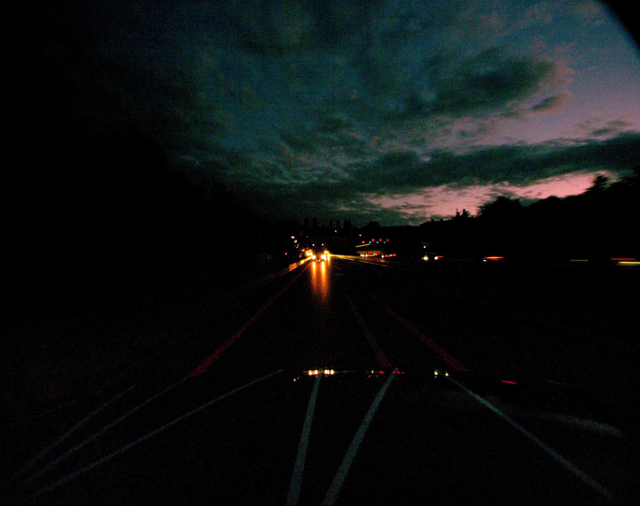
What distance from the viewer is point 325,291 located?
9.80 metres

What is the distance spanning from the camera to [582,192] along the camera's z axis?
3891cm

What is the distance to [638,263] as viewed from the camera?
2023 cm

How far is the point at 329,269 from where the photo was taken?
21.8 meters

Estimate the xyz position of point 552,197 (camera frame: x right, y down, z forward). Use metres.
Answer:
(49.18, -12.30, 47.74)

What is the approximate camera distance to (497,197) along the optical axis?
58974 millimetres

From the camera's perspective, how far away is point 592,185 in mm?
37662

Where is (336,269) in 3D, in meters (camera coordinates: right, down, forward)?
(1.42, 1.31, 20.75)

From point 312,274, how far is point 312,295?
8586 millimetres

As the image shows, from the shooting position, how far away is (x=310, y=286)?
1121 centimetres

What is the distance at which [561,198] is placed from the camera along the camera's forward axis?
47.5 m

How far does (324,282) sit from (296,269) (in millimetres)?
10644

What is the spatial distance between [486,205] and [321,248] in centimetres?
5595

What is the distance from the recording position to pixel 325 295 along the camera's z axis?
29.0 ft

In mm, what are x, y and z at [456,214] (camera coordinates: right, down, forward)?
(43046, -13057, 71349)
